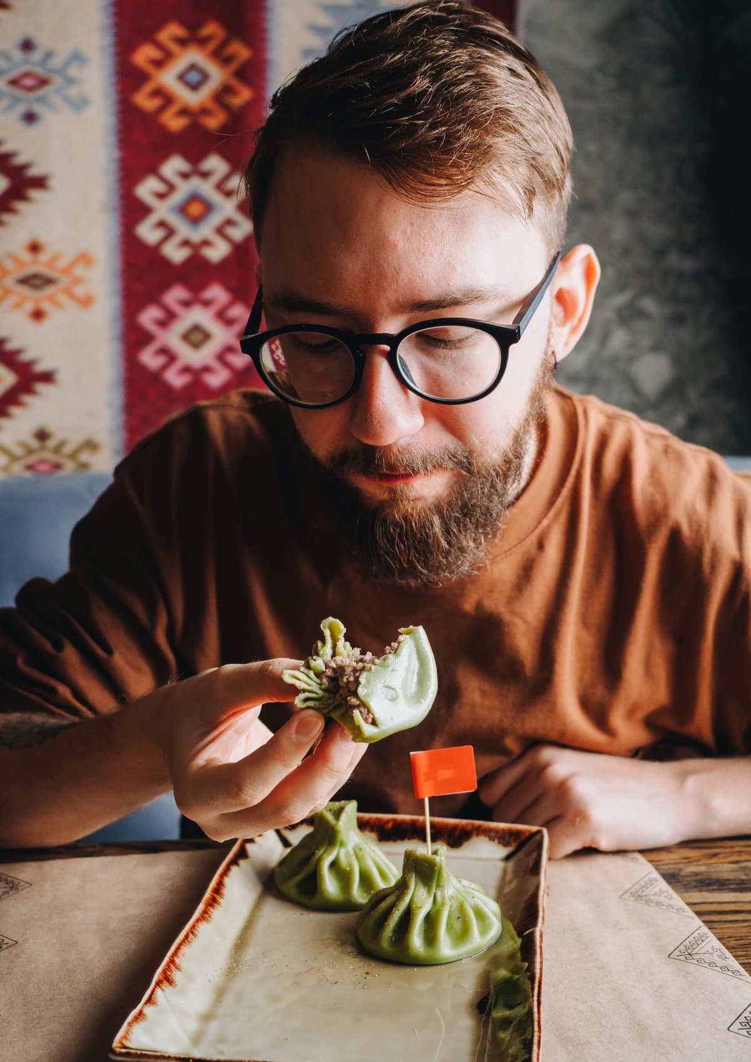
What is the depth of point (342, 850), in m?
0.684
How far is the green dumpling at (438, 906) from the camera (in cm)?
64.6
